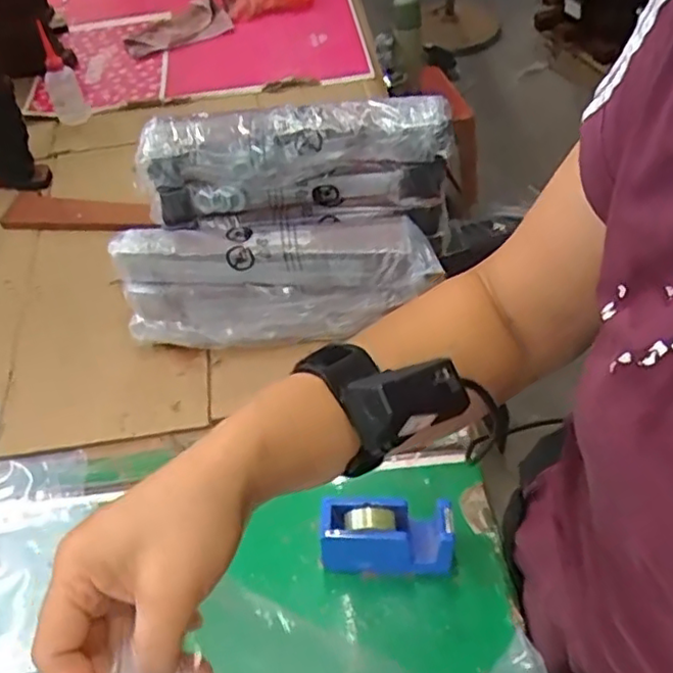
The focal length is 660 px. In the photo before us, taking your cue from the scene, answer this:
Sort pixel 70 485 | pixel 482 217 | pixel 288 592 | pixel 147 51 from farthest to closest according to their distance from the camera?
pixel 482 217, pixel 147 51, pixel 70 485, pixel 288 592

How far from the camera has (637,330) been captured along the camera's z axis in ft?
0.933

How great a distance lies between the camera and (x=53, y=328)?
933 mm

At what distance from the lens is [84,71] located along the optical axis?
1.303 m

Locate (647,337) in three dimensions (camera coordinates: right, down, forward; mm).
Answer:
(129, 1, 277)

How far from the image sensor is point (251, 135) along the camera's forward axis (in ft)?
2.536

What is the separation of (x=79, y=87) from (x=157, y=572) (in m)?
1.146

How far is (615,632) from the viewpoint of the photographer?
359mm

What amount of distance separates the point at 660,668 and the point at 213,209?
668mm

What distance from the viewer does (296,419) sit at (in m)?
0.332

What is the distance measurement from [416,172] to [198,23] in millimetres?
919

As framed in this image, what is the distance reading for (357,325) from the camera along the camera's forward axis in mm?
832

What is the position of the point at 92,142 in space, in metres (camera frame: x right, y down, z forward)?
(-0.444, -0.353, 1.192)

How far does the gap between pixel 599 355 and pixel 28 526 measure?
65.7cm

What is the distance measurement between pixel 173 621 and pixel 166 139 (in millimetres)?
613

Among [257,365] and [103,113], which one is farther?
[103,113]

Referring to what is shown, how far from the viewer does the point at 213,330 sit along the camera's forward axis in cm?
83.7

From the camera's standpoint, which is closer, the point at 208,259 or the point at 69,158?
the point at 208,259

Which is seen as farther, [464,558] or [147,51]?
[147,51]

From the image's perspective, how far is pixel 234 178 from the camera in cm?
79.2

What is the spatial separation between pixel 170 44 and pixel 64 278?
673mm

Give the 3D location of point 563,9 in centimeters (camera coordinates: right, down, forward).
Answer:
(80.0, -115.4, 237.5)

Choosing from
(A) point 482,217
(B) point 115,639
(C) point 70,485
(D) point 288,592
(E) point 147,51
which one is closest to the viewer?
(B) point 115,639
